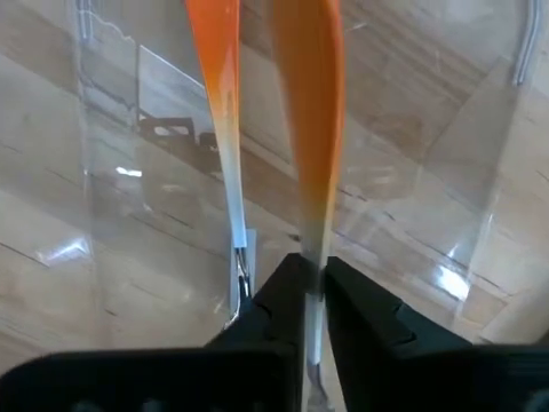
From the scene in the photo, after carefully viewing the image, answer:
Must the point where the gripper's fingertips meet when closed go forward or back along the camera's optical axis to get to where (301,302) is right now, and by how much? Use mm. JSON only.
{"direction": "back", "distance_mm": 34}

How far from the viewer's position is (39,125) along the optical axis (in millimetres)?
127

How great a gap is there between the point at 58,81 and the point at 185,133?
43mm

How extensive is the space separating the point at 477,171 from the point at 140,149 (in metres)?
0.123

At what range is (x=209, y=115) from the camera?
12.6 cm

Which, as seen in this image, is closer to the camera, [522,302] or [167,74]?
[167,74]

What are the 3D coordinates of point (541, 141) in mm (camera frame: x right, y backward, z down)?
(99, -133, -24)

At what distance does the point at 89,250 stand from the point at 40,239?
0.018 meters

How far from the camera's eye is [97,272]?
14.7 centimetres

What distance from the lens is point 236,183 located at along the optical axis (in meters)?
0.126

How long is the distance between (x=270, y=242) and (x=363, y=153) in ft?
0.155

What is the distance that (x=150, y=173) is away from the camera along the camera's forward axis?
0.435 ft

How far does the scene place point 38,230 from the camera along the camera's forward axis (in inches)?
5.51

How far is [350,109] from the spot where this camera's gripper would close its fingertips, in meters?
0.057

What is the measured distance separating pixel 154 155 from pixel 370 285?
0.285 ft

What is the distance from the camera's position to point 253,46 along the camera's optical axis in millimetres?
120

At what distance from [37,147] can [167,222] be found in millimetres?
51

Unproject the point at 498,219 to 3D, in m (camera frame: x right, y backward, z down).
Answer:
(0.089, -0.143, 0.005)

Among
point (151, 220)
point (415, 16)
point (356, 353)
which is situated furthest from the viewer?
point (151, 220)

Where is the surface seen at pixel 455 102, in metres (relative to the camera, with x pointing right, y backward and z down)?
(0.064, -0.128, -0.036)

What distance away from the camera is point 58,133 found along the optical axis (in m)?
0.128

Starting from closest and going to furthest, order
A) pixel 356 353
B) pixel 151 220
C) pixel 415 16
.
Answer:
1. pixel 356 353
2. pixel 415 16
3. pixel 151 220

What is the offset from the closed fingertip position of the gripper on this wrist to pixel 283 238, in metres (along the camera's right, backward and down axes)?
(-0.011, -0.033, -0.006)

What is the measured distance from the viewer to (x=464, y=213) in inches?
5.58

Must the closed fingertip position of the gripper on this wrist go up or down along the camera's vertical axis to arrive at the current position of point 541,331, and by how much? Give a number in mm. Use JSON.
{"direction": "down", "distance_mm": 38}

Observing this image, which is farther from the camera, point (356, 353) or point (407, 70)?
point (407, 70)

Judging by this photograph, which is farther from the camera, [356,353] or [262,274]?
[262,274]
